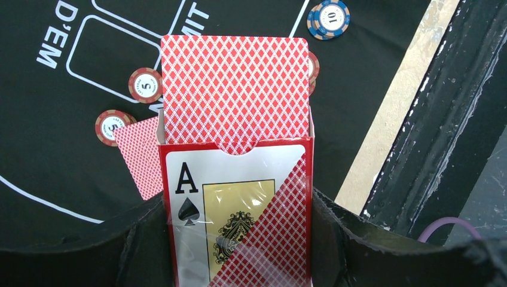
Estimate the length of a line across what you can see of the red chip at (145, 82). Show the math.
Physical size ≈ 3.9 cm
Edge pixels: (145, 67), (145, 103)
Size in pixels = 103 - 67 = 36 px
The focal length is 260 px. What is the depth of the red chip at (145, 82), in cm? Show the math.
Depth = focal length · physical size / size in pixels = 260 · 3.9 / 36 = 28.2 cm
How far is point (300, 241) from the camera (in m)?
0.116
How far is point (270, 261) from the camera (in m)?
0.115
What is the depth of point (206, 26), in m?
0.287
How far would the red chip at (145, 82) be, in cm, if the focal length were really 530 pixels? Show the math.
Depth = focal length · physical size / size in pixels = 530 · 3.9 / 36 = 57.4 cm
